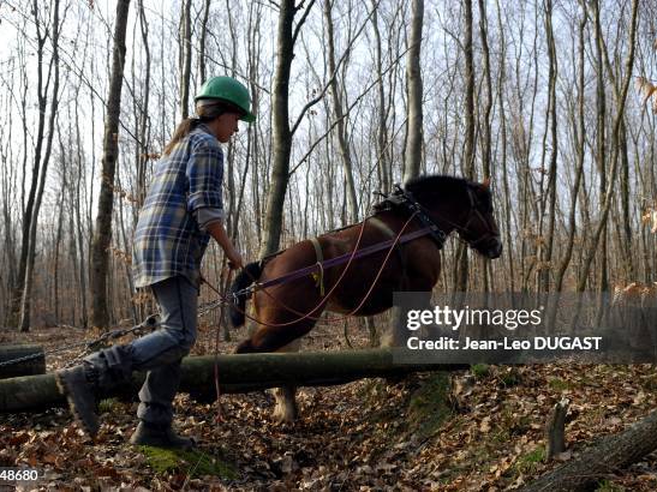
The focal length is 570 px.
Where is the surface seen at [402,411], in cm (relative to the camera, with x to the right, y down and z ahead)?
(72, 160, 552)

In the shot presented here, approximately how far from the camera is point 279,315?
5452mm

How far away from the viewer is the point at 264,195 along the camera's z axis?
72.5ft

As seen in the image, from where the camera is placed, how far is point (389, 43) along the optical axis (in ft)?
66.6

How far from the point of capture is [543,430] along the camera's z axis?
14.2 ft

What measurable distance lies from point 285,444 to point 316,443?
0.32m

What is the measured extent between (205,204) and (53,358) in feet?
26.9

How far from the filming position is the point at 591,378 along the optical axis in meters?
5.37

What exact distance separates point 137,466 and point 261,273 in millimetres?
2388

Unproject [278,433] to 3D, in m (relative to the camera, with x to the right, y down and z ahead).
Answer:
(-0.47, 1.76, 5.33)

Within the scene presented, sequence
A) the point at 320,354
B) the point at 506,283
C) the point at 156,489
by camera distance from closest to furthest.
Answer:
the point at 156,489 → the point at 320,354 → the point at 506,283

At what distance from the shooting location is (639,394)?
4.67 m

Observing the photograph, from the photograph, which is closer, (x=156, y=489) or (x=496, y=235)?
(x=156, y=489)

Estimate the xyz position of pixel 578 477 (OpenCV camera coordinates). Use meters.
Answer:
(1.37, 1.27, 3.15)

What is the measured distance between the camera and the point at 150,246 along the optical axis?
3666 mm

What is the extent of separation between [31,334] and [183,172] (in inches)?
716

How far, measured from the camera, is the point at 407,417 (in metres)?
5.38

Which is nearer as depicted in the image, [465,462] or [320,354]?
[465,462]

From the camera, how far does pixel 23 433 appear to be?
380 centimetres

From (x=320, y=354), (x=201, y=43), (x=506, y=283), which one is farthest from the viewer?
(x=506, y=283)

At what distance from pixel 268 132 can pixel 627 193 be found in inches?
751

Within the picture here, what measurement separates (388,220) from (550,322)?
3860 mm

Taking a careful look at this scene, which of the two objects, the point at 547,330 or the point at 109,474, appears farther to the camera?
the point at 547,330
